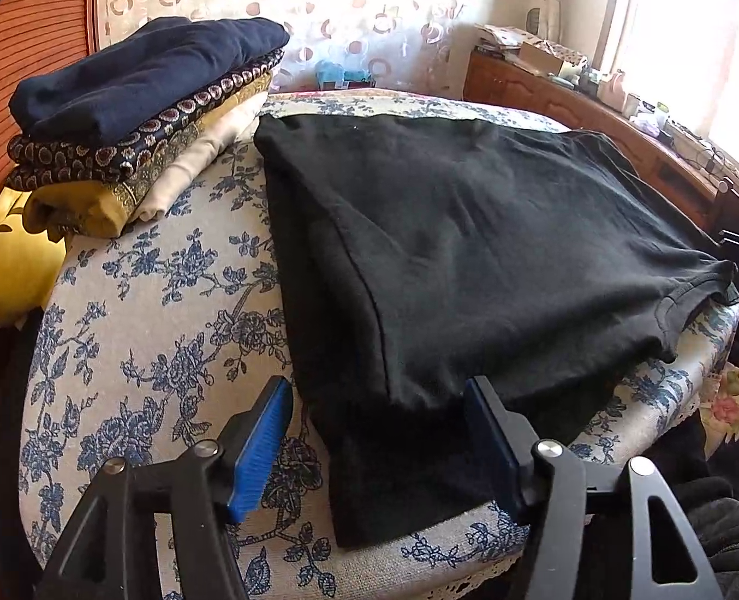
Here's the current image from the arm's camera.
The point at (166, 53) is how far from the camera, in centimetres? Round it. 15 centimeters
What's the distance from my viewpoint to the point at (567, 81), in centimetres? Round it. 115 centimeters
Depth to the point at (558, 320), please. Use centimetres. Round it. 13 centimeters
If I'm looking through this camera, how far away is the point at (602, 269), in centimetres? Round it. 16 centimeters
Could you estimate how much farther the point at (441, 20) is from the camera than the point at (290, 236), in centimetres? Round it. 120 centimeters
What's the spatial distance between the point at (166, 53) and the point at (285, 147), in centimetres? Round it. 12 centimeters
